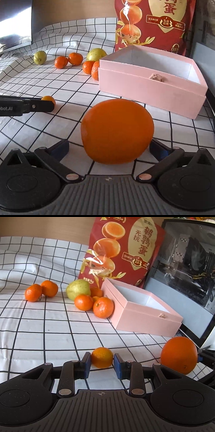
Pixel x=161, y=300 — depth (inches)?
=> Roughly 15.8in
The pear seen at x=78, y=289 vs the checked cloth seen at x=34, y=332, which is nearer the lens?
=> The checked cloth
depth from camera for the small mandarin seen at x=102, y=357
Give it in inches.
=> Roughly 5.4in
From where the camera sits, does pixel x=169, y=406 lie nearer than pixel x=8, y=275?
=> Yes
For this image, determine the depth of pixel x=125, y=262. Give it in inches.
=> Roughly 15.1in
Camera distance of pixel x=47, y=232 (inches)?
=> Roughly 12.5in
